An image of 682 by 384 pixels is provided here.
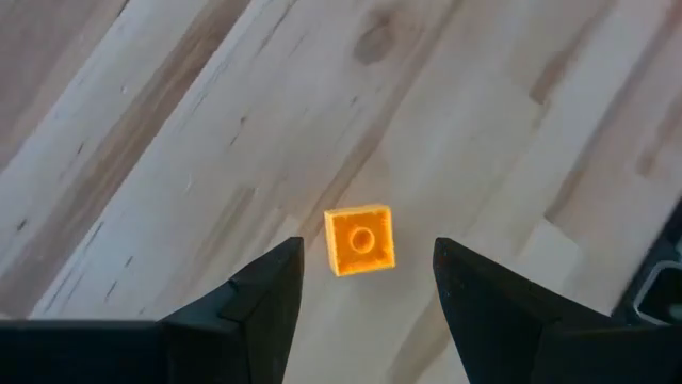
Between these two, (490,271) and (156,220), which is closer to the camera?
(490,271)

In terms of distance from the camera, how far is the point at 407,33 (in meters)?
0.200

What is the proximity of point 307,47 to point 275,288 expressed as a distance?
6.03 inches

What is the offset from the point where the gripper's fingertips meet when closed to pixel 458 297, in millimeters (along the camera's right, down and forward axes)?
(20, 7, -20)

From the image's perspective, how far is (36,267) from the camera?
0.166 m

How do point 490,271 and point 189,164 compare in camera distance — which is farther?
point 189,164

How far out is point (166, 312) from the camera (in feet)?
0.598

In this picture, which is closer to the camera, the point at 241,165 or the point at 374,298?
the point at 241,165

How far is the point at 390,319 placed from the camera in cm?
21.2

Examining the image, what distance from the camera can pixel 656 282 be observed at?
0.260 m

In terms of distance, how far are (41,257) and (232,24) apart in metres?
0.150

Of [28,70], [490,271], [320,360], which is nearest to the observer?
[490,271]

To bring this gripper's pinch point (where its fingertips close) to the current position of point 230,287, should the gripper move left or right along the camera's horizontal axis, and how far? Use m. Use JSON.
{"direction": "left", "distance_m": 0.033}

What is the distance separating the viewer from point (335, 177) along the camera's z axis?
197 mm

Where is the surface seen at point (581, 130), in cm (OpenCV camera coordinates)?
(16.3, -4.4, 23.4)

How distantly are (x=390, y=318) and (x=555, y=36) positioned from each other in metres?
0.210

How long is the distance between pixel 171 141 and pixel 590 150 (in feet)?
0.876

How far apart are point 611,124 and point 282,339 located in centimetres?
27.1

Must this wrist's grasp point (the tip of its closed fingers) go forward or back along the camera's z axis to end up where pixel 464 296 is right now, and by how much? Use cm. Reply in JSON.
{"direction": "back", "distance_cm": 2.3}

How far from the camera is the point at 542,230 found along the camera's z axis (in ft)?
0.765

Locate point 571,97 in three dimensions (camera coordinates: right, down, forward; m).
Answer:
(0.154, -0.066, 0.230)

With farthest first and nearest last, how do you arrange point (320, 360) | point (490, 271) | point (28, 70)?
point (320, 360)
point (28, 70)
point (490, 271)

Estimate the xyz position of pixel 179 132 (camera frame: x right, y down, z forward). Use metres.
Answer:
(-0.084, -0.032, 0.176)

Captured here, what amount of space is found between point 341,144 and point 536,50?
0.143 metres

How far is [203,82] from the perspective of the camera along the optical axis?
0.177 meters

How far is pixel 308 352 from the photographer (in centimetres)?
20.2

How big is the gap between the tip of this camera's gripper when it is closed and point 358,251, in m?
0.072
